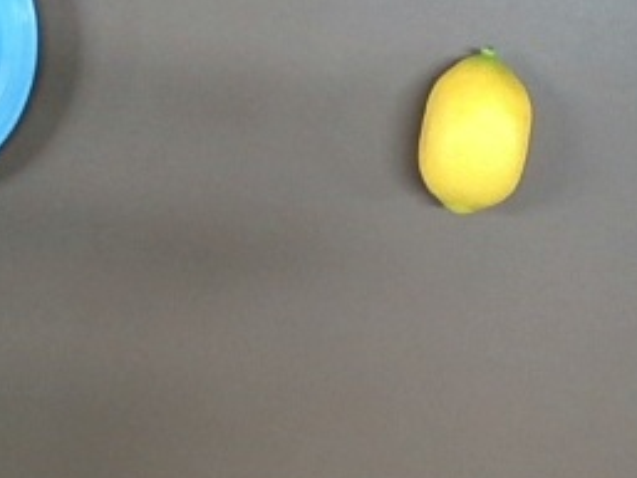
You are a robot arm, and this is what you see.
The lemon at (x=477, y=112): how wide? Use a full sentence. The lemon at (x=477, y=112) has a width of 59mm.
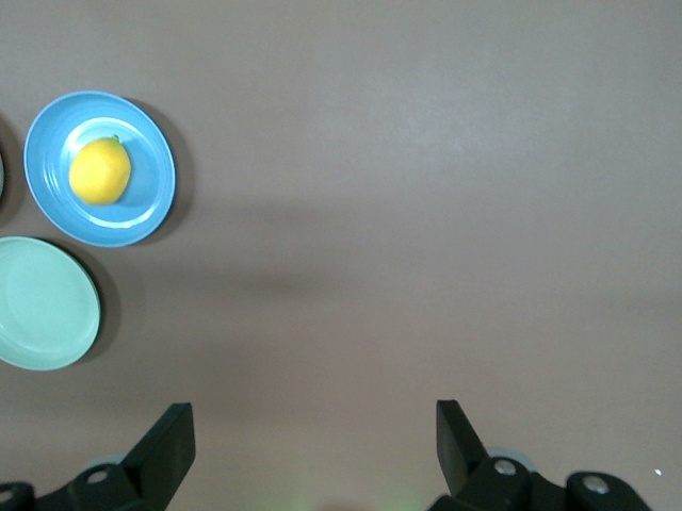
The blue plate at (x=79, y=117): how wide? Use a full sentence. The blue plate at (x=79, y=117) has a width of 200mm.
